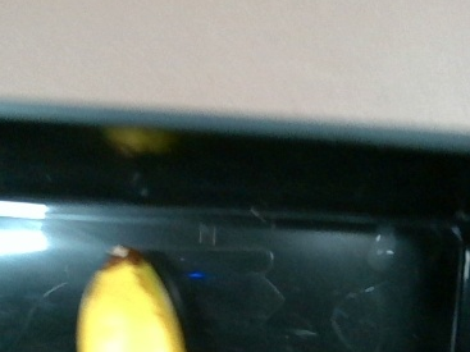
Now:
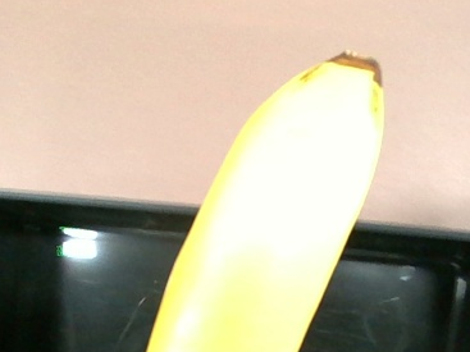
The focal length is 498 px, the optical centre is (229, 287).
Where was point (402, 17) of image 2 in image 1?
out of view
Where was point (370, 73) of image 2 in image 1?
moved
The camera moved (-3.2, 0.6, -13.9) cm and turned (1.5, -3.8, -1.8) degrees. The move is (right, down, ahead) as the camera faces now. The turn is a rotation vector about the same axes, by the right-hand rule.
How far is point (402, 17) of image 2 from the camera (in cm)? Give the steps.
Same point in image 1: out of view, so can't triangulate
Estimated depth ≈ 33.2 cm
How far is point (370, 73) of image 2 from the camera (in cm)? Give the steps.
Same point in image 1: it moved, so can't triangulate
Estimated depth ≈ 11.8 cm
